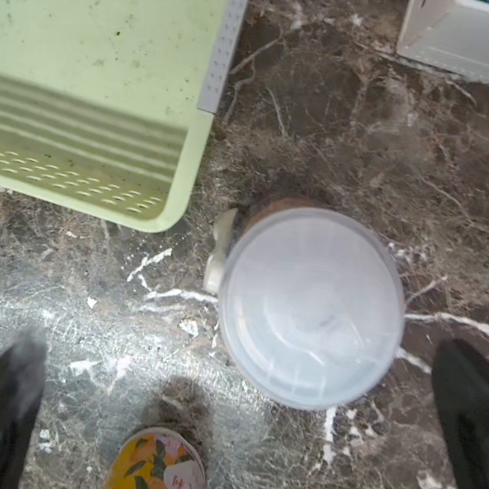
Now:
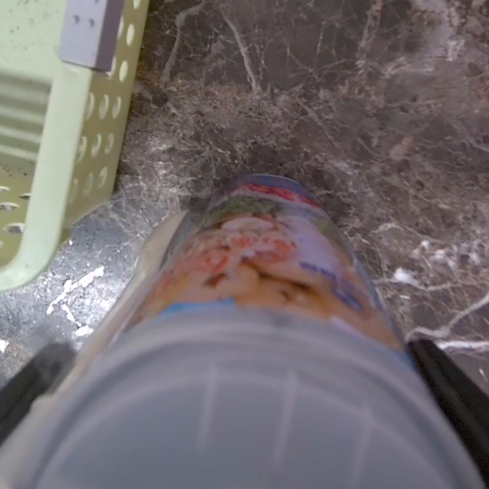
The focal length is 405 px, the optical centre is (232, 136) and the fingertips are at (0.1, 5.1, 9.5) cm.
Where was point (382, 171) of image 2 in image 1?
[364, 194]
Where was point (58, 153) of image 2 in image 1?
[193, 158]
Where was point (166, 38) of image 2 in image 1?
[227, 97]
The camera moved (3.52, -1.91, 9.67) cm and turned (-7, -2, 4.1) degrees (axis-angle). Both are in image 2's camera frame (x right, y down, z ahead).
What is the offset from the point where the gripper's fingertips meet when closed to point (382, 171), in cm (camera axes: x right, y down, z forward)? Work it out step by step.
In image 1: (364, 194)
Lens distortion: small, but non-square pixels can throw off triangulation
Depth by eye ~ 18.8 cm
Right of the camera = (x - centre x) * depth / focal length = (382 - 232) * 18.8 / 405 = 7.0 cm
Down from the camera = (y - centre y) * depth / focal length = (171 - 136) * 18.8 / 405 = 1.6 cm
Offset = (right, down, depth) - fingertips = (7.0, 1.6, 18.8) - (0.1, 5.1, 9.5) = (6.9, -3.5, 9.3) cm
If I closed now, would that point be between the fingertips? no
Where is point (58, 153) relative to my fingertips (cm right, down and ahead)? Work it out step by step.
In image 1: (193, 158)
Lens distortion: small
Without the rotation = (193, 158) rotated by (7, 2, -4.1) degrees = (207, 111)
Shift in x = 207 - 58 = 149 px
Pixels from centre = 207 - 232 = -25 px
Depth = (focal length * move right - pixels from centre * move ahead) / shift = (405 * 3.52 - (-25) * 9.67) / 149 = (1425.6 - (-241.75)) / 149 = 1667.35 / 149 = 11.2 cm
Right of the camera = (x - centre x) * depth / focal length = (58 - 232) * 11.2 / 405 = -4.8 cm
Down from the camera = (y - centre y) * depth / focal length = (153 - 136) * 11.2 / 405 = 0.5 cm
Offset = (right, down, depth) - fingertips = (-4.8, 0.5, 11.2) - (0.1, 5.1, 9.5) = (-4.9, -4.6, 1.7) cm
If I closed now, would that point be between the fingertips? no
